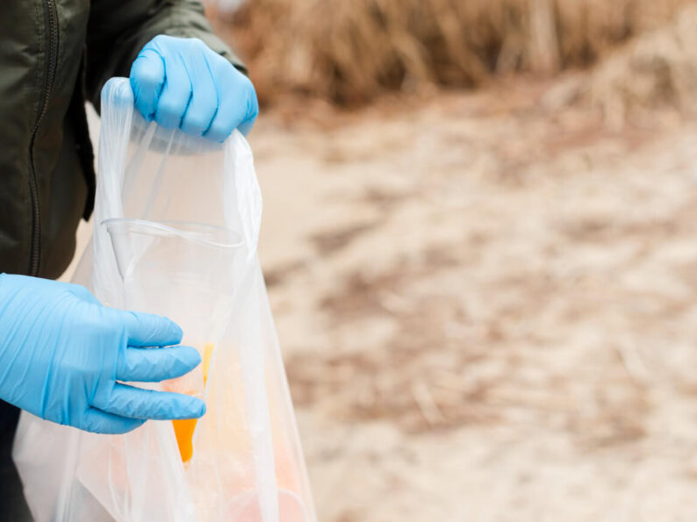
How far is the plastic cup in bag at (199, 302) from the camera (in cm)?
149.3
